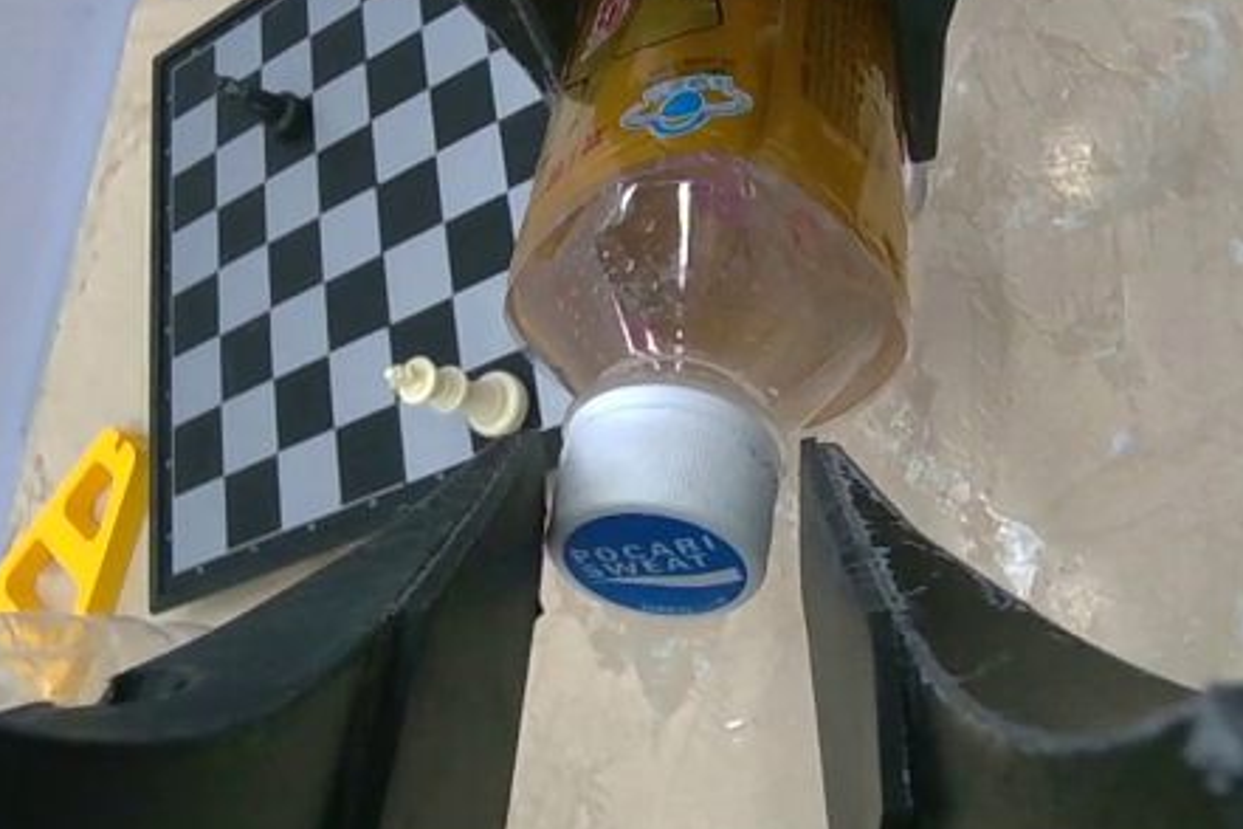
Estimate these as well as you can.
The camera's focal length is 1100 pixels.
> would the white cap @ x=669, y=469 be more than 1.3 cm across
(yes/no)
yes
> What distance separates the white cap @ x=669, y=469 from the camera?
13.8 cm
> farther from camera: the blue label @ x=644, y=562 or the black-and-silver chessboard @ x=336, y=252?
the black-and-silver chessboard
